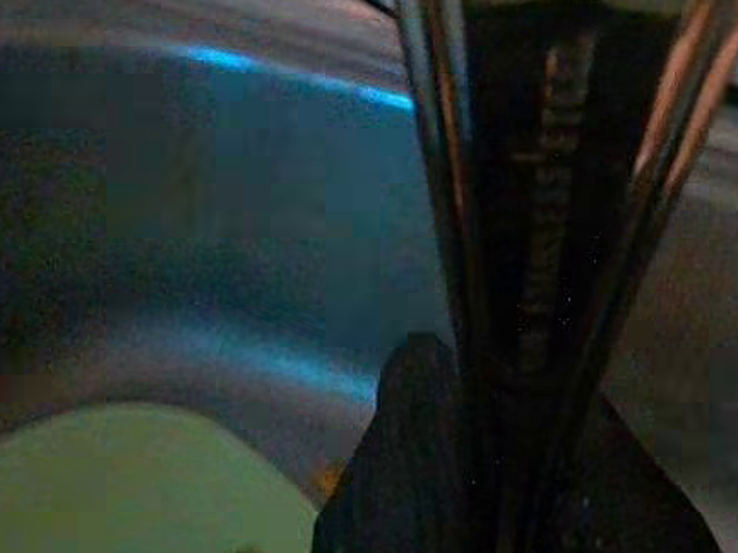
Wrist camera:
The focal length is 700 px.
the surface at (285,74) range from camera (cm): 30
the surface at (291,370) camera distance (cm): 35
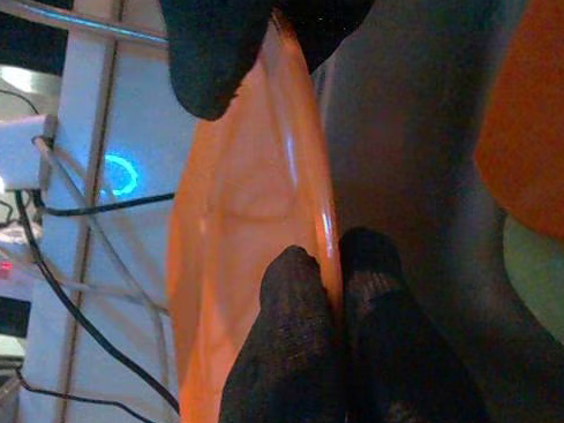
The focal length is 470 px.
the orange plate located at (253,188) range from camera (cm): 18
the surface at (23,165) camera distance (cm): 44
